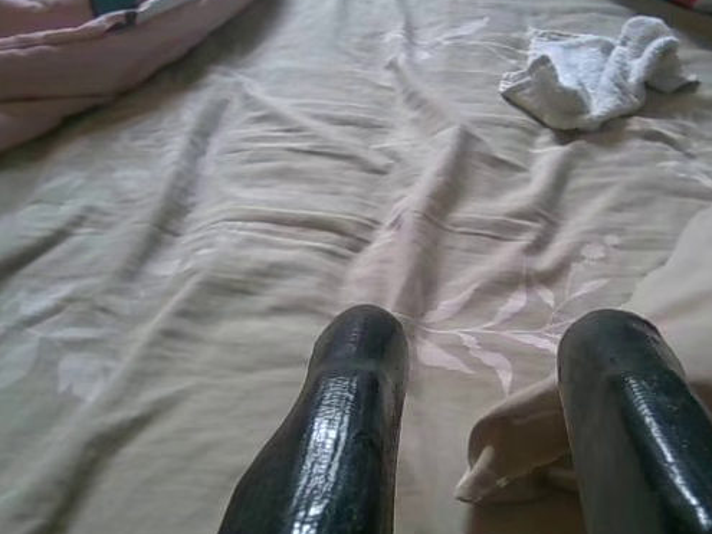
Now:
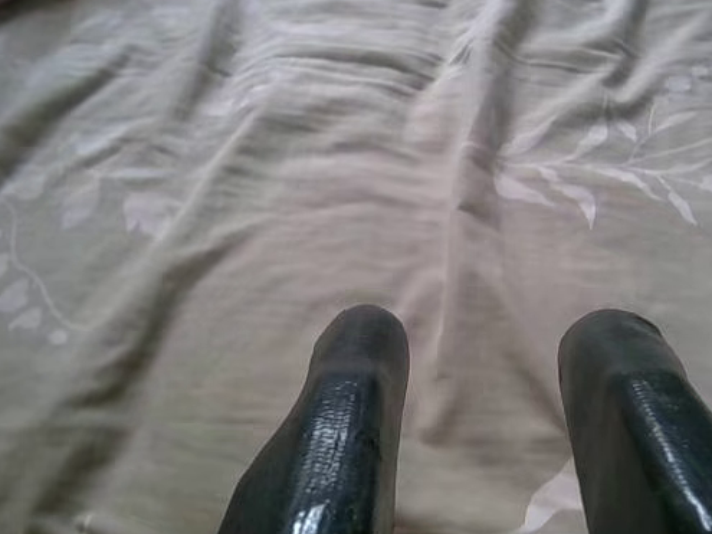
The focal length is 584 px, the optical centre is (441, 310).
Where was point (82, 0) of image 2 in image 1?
[50, 162]
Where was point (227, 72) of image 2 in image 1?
[178, 233]
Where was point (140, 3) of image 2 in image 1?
[103, 165]
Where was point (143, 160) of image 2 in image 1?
[84, 320]
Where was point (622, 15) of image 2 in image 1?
[544, 186]
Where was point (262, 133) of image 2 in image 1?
[202, 295]
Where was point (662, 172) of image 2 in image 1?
hidden
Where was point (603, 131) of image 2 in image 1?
[522, 298]
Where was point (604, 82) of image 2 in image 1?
[525, 250]
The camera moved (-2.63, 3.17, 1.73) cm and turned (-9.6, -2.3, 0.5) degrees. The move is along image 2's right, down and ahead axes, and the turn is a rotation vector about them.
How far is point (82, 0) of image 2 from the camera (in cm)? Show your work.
Same point in image 1: (50, 162)
Lens distortion: small
Without the rotation = (50, 162) rotated by (9.6, 2.3, -0.5) degrees = (60, 61)
Shift in y = 61 − 0 = 61 px
Pixels from centre = 61 − 310 = -249 px
Depth = (focal length × move down − pixels from centre × move ahead) ÷ shift = (584 × 3.17 − (-249) × 1.73) ÷ 61 = (1851.28 − (-430.77)) ÷ 61 = 2282.05 ÷ 61 = 37.4 cm
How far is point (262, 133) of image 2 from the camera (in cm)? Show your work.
Same point in image 1: (202, 295)
Lens distortion: small
Without the rotation = (202, 295) rotated by (9.6, 2.3, -0.5) degrees = (224, 199)
Shift in y = 199 − 133 = 66 px
Pixels from centre = 199 − 310 = -111 px
Depth = (focal length × move down − pixels from centre × move ahead) ÷ shift = (584 × 3.17 − (-111) × 1.73) ÷ 66 = (1851.28 − (-192.03)) ÷ 66 = 2043.31 ÷ 66 = 31.0 cm
